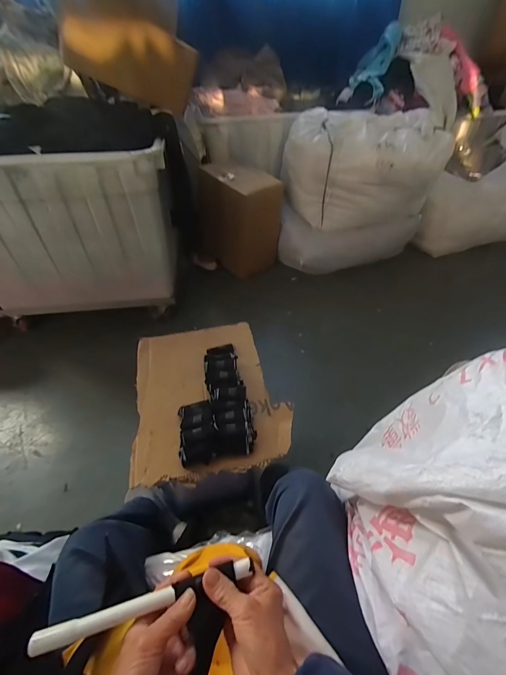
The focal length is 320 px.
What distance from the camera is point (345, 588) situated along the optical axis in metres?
0.429

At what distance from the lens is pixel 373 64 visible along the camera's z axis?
181.4 centimetres

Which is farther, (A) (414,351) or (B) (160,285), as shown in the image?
(A) (414,351)

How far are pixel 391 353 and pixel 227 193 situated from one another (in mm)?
1073

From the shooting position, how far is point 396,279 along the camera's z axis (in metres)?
1.485

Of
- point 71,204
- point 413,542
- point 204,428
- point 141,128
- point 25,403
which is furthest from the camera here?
point 141,128

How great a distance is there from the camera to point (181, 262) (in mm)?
1756

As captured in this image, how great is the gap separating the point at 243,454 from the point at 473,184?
1968mm

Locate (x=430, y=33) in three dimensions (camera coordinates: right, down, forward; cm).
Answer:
(95.7, -164.2, 170.5)

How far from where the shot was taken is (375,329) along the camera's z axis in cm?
153.9

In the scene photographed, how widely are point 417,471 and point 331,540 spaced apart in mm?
206

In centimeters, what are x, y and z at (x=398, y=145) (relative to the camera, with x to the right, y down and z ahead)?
(61.9, -81.6, 134.0)

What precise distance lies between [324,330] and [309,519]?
1151mm

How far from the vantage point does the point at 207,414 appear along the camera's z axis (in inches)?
27.98

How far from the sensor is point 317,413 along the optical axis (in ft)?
5.159

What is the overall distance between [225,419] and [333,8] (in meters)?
2.536

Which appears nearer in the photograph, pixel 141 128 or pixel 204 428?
pixel 204 428

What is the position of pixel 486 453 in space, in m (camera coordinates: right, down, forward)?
(0.228, 0.113, 0.308)

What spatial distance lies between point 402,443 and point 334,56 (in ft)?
8.406

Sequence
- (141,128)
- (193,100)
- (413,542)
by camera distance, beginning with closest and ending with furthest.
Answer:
(413,542), (141,128), (193,100)

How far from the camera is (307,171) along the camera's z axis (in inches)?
56.04

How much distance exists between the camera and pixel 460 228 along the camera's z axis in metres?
1.858

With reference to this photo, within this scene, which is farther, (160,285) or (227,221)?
(227,221)
